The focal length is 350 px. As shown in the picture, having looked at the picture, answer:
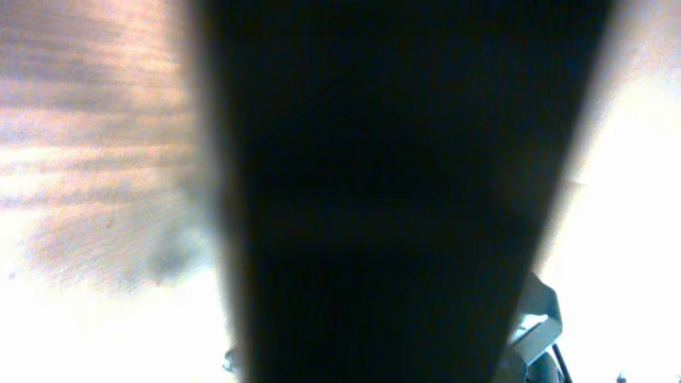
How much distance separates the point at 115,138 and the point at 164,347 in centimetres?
18.0

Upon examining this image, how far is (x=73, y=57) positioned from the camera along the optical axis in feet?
0.510

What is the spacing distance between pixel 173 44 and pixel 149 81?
2.8 centimetres

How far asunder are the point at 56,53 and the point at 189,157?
10.4cm

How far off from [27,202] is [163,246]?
0.318ft

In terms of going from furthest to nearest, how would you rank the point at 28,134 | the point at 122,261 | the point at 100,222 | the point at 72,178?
1. the point at 122,261
2. the point at 100,222
3. the point at 72,178
4. the point at 28,134

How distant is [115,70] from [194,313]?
212mm

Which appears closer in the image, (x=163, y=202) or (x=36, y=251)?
(x=36, y=251)

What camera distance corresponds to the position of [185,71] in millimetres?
218

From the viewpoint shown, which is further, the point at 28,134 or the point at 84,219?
the point at 84,219

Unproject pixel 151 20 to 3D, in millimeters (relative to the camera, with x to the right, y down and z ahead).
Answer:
(-104, -93, 186)

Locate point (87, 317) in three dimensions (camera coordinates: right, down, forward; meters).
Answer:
(-0.150, 0.074, 0.200)

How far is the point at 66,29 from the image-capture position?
0.150 metres

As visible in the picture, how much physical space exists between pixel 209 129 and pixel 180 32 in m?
0.065

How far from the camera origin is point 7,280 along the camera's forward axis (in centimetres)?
15.6

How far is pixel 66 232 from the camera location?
0.175 metres

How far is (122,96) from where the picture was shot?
18.3cm

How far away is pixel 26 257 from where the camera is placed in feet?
0.525

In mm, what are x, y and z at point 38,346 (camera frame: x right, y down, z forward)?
(-158, 80, 178)

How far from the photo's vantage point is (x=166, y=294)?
26.2cm

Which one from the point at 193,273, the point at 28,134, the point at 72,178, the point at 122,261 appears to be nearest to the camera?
the point at 28,134

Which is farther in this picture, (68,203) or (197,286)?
(197,286)

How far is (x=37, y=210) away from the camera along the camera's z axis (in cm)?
15.9
